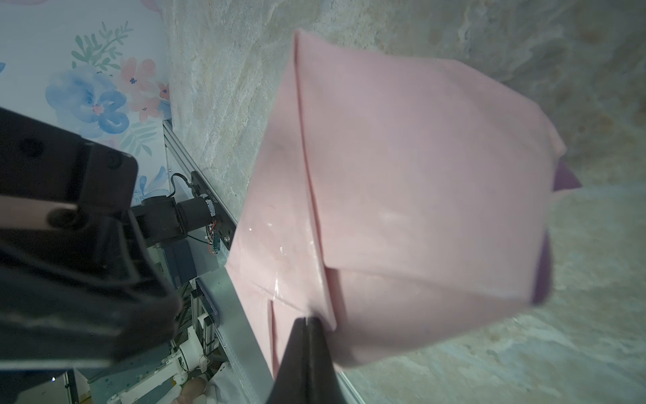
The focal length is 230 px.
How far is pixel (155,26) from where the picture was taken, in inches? ~19.9in
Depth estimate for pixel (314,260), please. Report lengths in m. ~0.081m
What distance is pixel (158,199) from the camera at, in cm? ~43.4cm
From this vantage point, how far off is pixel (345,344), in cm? ~8.1cm
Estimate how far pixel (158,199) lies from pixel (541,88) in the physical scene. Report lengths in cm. ~51.6cm
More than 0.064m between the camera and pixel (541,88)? yes
